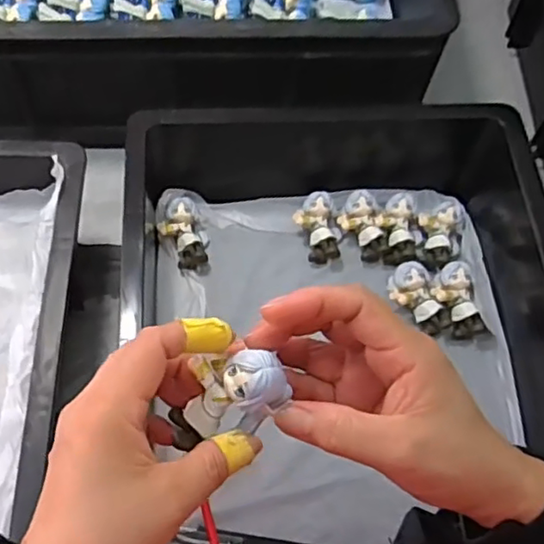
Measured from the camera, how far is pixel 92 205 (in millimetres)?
580

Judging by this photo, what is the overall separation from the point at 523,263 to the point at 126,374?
0.388 metres

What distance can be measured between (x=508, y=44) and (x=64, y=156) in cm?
47.1

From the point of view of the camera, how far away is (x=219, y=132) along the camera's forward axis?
588 mm

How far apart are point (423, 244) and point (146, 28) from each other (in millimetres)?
287

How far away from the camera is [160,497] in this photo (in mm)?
227

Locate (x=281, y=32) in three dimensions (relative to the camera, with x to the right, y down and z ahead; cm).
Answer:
(0.2, -17.8, 52.3)

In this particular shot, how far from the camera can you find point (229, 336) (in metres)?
0.268

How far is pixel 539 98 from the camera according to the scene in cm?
65.3

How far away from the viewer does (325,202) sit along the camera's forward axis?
0.553 meters

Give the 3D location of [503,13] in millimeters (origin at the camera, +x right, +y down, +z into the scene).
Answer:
(226, -249, 721)

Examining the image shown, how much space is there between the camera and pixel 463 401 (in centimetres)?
27.7

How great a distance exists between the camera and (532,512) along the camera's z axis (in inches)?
10.85

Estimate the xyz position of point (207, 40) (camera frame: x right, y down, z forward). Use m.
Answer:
(-0.058, -0.178, 0.529)

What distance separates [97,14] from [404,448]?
1.627ft

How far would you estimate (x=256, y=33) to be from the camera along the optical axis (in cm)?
52.3

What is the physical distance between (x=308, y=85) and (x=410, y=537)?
0.388m
